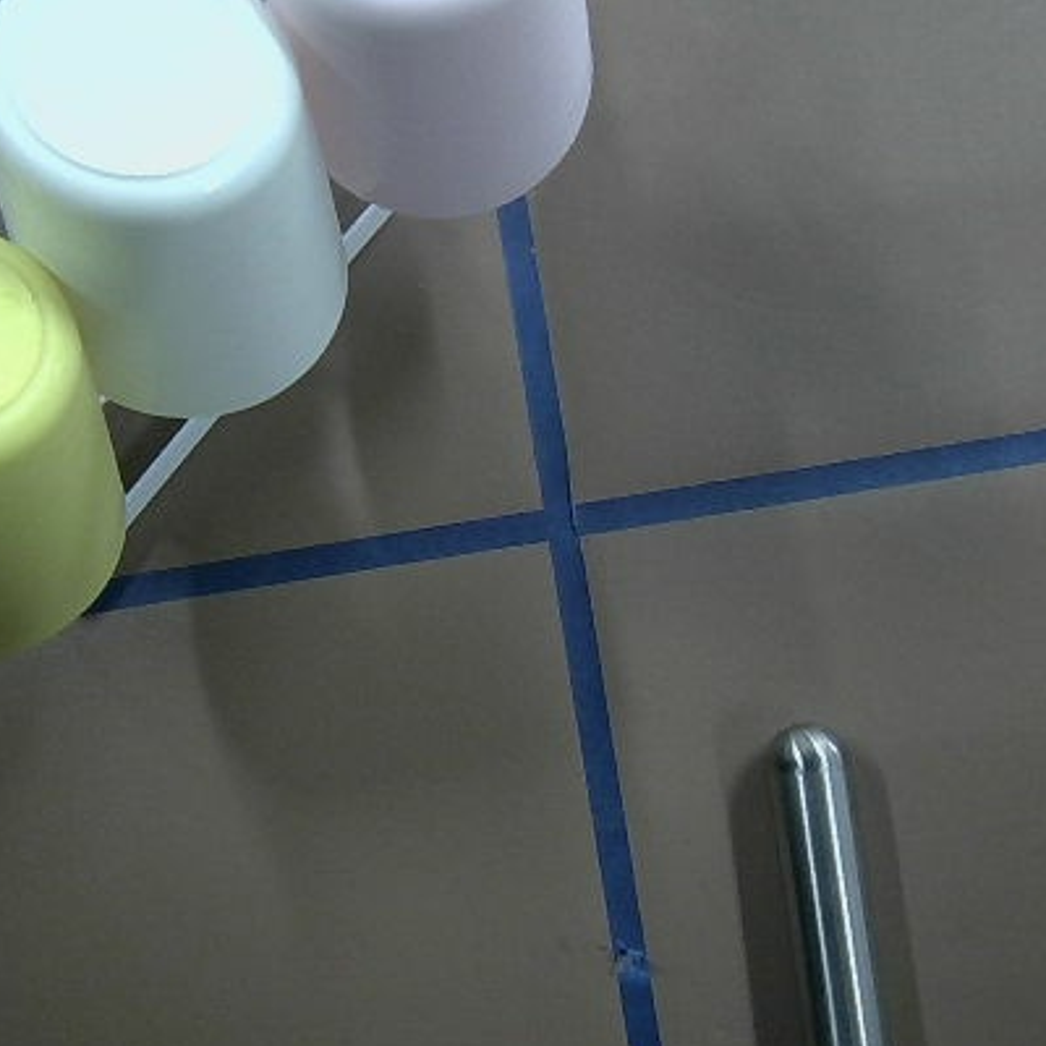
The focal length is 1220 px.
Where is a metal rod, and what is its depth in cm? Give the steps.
Location: (809, 757)
Endpoints: (808, 974), (873, 964)
Apparent size = sqrt((873 - 808)**2 + (974 - 964)**2) = 66 px
Physical size ~ 1.9 cm
Distance from the camera = focal length * physical size / apparent size = 1220 * 1.9 / 66 = 35.1 cm
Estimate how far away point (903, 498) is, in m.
0.366
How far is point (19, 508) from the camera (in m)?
0.237
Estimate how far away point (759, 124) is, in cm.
36.8
